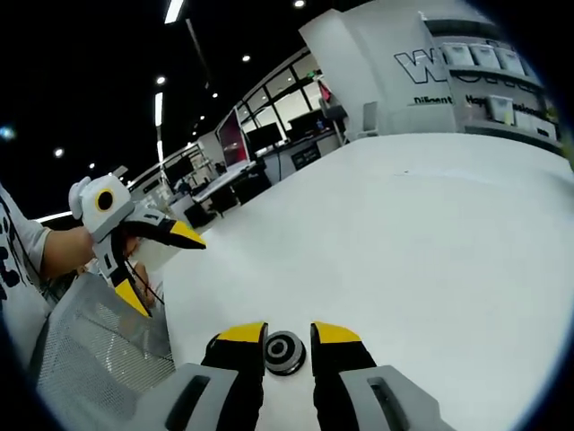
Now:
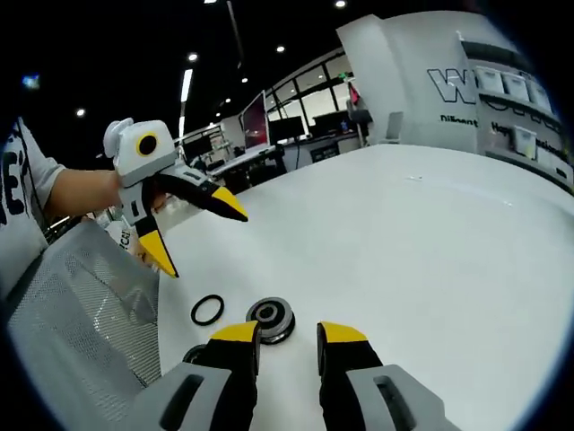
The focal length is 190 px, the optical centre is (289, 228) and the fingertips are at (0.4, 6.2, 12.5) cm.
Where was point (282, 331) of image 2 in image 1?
[294, 364]
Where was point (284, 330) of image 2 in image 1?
[296, 362]
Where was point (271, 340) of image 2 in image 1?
[285, 373]
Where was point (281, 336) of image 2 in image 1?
[292, 368]
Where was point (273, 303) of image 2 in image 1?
[282, 337]
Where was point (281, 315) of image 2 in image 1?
[291, 350]
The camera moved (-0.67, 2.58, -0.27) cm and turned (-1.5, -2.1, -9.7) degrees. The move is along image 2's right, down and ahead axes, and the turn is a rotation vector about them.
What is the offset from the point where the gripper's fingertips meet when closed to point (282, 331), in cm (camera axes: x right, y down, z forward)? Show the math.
Match in image 1: (294, 364)
Lens distortion: too large to triangulate
Depth by eye ≈ 13.8 cm
Right of the camera ≈ -0.5 cm
Down from the camera ≈ 8.4 cm
From the fingertips = (right, down, depth) − fingertips = (-0.5, 8.4, 13.8) − (0.4, 6.2, 12.5) = (-0.9, 2.2, 1.3) cm
Between the fingers? no
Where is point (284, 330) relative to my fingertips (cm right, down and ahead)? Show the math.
Match in image 1: (296, 362)
Lens distortion: too large to triangulate
Depth by eye ≈ 13.9 cm
Right of the camera ≈ -0.3 cm
Down from the camera ≈ 8.3 cm
From the fingertips = (right, down, depth) − fingertips = (-0.3, 8.3, 13.9) − (0.4, 6.2, 12.5) = (-0.7, 2.1, 1.4) cm
Between the fingers? no
